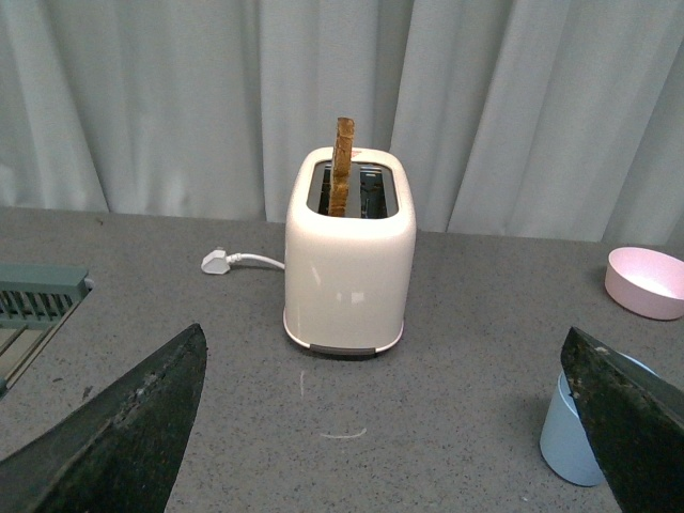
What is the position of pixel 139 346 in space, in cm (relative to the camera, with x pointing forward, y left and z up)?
(47.3, 22.5, -9.3)

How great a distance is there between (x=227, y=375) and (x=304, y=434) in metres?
0.107

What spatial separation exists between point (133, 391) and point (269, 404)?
0.365m

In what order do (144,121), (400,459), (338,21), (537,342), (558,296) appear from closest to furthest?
(400,459) < (537,342) < (338,21) < (558,296) < (144,121)

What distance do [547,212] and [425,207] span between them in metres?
0.199

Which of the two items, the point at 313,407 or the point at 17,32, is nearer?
the point at 313,407

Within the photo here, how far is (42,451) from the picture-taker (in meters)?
0.062

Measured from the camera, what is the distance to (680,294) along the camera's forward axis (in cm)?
58.3

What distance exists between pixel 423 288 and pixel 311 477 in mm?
306

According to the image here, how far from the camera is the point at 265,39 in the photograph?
0.569 metres

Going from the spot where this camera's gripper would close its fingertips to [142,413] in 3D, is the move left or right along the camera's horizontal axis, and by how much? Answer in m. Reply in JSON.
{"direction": "left", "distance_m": 0.044}

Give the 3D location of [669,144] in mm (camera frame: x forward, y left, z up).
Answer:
(638, -496, 178)

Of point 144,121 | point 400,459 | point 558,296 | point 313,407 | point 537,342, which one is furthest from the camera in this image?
point 144,121

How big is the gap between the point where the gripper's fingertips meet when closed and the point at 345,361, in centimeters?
37.8

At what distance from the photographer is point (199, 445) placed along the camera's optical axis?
379mm

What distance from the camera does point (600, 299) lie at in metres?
0.589

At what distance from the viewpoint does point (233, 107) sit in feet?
2.055

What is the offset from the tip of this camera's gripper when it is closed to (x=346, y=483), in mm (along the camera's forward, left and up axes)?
(257, 6, -168)

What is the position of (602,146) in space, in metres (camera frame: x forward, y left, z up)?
(0.627, -0.387, 0.172)

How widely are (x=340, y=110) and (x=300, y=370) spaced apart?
14.80 inches

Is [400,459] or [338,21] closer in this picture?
[400,459]

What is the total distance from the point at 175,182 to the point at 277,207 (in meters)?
0.172

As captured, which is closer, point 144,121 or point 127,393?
point 127,393

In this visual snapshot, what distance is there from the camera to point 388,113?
25.07 inches

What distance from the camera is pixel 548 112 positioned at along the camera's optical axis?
61.1 centimetres

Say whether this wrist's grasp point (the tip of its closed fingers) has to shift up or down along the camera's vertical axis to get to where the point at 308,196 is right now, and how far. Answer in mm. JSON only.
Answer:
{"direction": "up", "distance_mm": 87}

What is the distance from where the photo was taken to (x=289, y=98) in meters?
0.613
